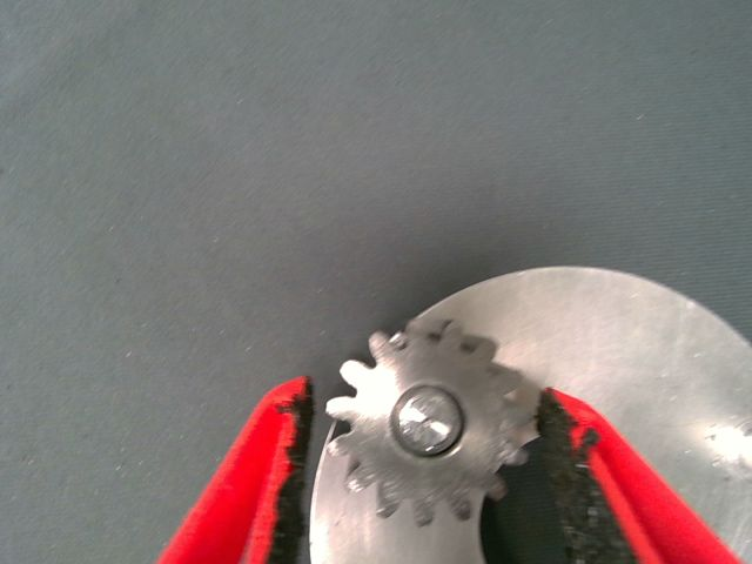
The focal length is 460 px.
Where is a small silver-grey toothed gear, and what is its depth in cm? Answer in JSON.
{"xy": [431, 416], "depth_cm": 9.0}
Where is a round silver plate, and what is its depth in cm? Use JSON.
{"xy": [609, 337], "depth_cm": 11.7}
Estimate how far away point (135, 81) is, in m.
0.13
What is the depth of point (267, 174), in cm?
12.6
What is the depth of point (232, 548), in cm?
5.9
